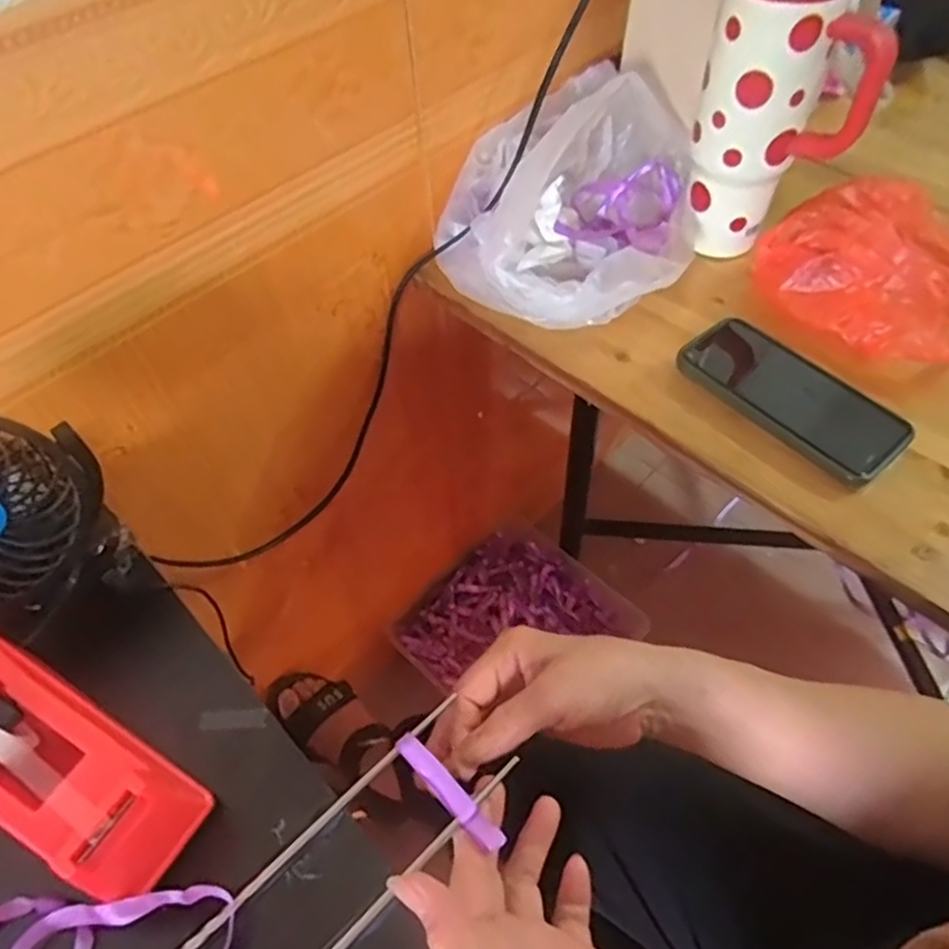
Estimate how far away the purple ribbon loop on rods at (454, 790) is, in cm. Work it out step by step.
Opposite edges: (400, 739), (500, 848)
Physical size ≈ 7.5 cm
Size in the image = sqrt((500 - 400)^2 + (848 - 739)^2) = 148 px
Focal length ≈ 680 px
Depth = focal length * physical size / size in the image = 680 * 7.5 / 148 = 34.5 cm
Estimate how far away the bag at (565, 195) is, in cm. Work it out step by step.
Opposite edges: (605, 60), (604, 324)
Physical size ≈ 23.2 cm
Size in the image = sqrt((605 - 604)^2 + (324 - 60)^2) = 264 px
Depth = focal length * physical size / size in the image = 680 * 23.2 / 264 = 59.8 cm
